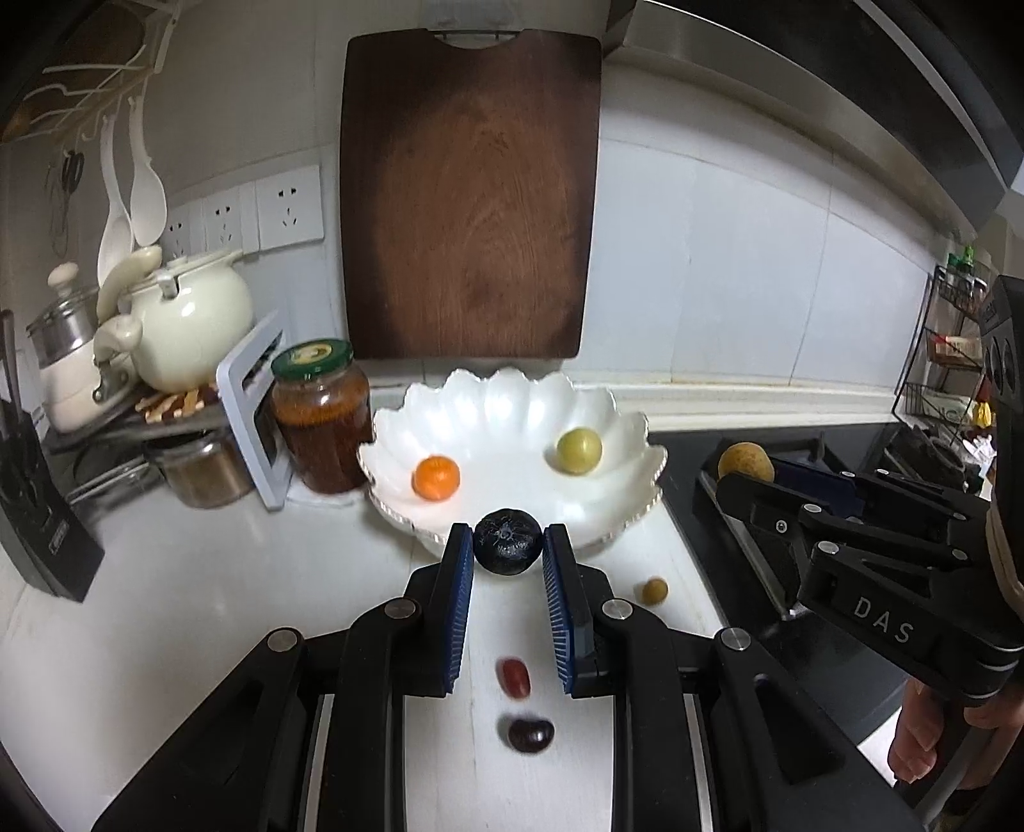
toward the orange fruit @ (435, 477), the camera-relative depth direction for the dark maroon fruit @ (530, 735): farther
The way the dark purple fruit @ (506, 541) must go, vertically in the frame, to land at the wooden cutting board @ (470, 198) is up.
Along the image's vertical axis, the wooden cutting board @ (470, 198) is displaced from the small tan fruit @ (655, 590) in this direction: up.
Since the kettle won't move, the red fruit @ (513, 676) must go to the left in the image to meet it.
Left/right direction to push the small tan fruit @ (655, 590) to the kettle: left.
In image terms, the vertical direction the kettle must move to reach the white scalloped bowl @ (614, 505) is down.
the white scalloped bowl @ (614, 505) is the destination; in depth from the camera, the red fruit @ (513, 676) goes farther
